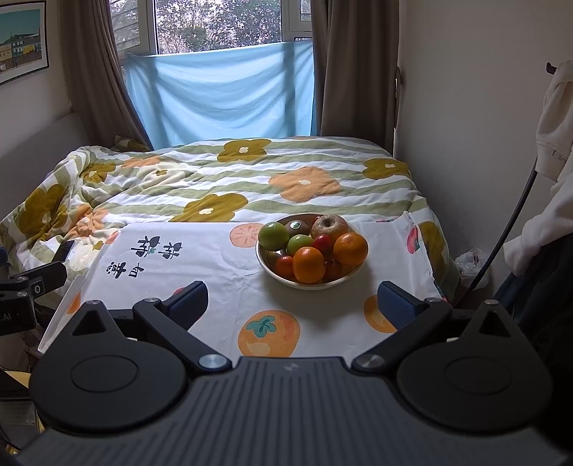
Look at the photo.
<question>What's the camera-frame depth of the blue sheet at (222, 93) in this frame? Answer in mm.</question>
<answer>1549 mm</answer>
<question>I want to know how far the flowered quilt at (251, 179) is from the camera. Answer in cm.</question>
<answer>112.5 cm</answer>
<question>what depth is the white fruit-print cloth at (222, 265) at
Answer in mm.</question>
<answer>496 mm</answer>
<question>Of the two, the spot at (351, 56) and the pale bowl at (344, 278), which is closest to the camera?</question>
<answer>the pale bowl at (344, 278)</answer>
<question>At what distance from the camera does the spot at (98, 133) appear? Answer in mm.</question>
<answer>1502 mm</answer>
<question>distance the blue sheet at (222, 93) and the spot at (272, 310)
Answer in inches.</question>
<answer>62.3 in</answer>
